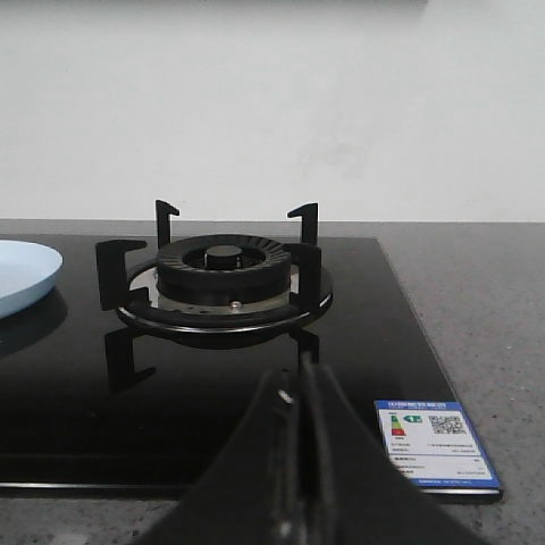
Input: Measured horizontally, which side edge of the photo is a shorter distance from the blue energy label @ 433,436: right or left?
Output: right
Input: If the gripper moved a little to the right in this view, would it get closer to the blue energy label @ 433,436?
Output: yes
